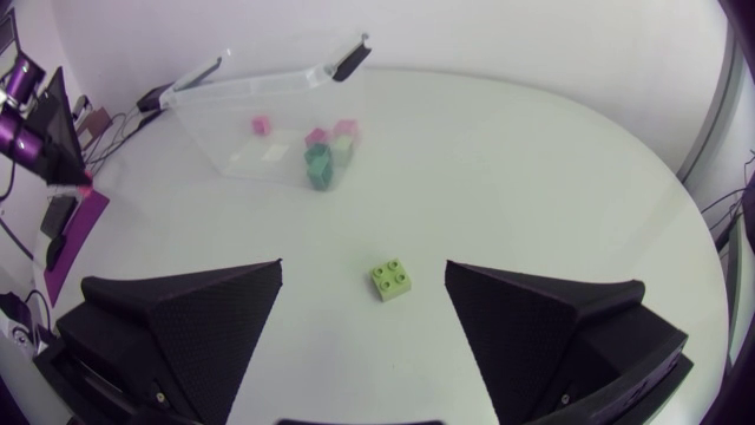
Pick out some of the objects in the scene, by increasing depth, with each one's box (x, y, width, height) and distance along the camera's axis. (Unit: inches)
- light green toy brick: [370, 259, 42, 43], 10.0 in
- clear plastic bin: [160, 33, 210, 157], 10.6 in
- pink toy brick: [304, 128, 24, 20], 11.7 in
- pink toy brick: [252, 116, 19, 20], 11.8 in
- teal toy brick: [304, 143, 26, 22], 12.6 in
- teal toy brick: [308, 156, 25, 34], 13.5 in
- light green toy brick: [330, 135, 23, 31], 13.6 in
- pink toy brick: [333, 119, 26, 20], 13.9 in

